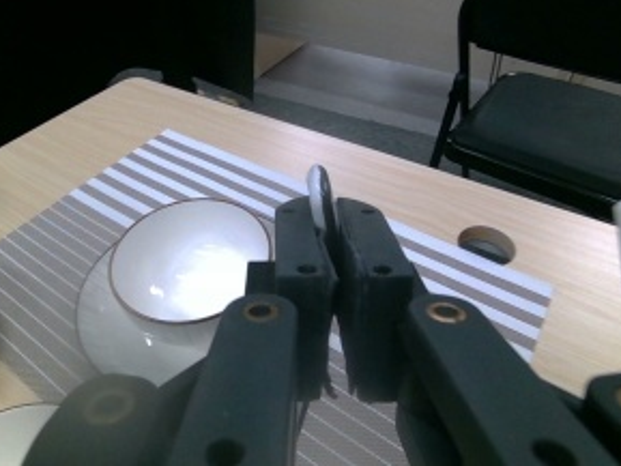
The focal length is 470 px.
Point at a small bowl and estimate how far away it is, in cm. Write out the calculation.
Pixel: (188, 248)
Endpoints: (128, 308), (246, 211)
Size in pixels = sqrt((246 - 128)**2 + (308 - 211)**2) = 153 px
Real size ~ 11.0 cm
Distance = focal length * real size / size in pixels = 470 * 11.0 / 153 = 33.8 cm
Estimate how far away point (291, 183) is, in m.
0.497
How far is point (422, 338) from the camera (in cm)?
6.6
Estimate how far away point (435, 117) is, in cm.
178.6
